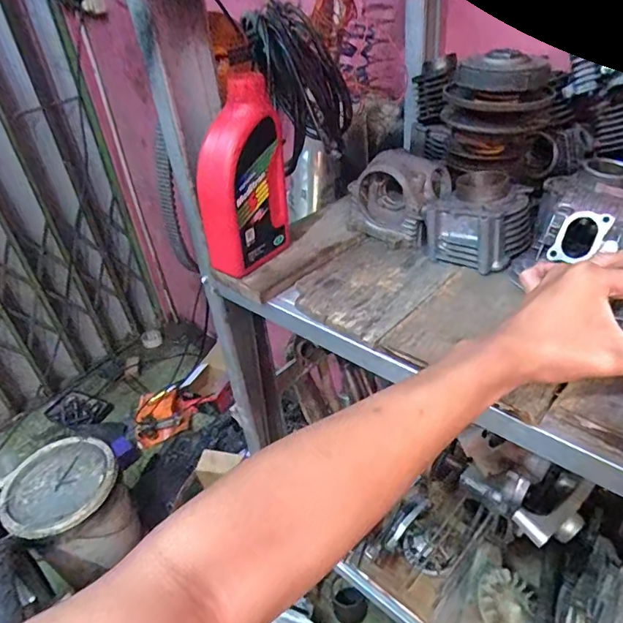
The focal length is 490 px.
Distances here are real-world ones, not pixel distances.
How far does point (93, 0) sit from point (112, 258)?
2.858 feet

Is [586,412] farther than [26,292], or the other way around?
[26,292]

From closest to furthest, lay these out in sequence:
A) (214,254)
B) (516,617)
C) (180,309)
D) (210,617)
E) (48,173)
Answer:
(210,617)
(214,254)
(516,617)
(48,173)
(180,309)

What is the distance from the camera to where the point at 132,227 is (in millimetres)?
1868

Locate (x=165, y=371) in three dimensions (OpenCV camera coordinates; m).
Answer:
(-0.621, 0.257, 2.073)

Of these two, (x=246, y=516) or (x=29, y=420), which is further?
(x=29, y=420)

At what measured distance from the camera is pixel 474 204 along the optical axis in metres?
0.599

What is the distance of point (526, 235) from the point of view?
62.8 cm

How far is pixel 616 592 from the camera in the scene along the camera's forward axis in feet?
1.913

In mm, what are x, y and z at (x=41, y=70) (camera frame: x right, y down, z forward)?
(-779, -695, 1404)

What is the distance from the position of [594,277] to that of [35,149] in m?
1.581

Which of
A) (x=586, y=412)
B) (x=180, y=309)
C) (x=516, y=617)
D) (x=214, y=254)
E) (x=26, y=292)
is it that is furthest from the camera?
(x=180, y=309)

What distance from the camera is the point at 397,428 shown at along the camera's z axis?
1.037ft

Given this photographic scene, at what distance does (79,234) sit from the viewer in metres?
1.764

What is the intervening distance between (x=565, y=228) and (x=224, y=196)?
37.3 centimetres

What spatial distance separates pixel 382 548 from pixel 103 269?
1522 mm

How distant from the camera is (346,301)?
58.5 cm

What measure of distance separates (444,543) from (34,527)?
998mm

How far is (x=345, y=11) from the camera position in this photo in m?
0.737

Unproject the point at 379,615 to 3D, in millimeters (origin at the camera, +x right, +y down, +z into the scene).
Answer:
(173, 778, 1248)

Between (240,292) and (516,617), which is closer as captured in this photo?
(240,292)

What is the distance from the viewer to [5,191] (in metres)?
1.402

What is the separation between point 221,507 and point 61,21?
5.219 feet
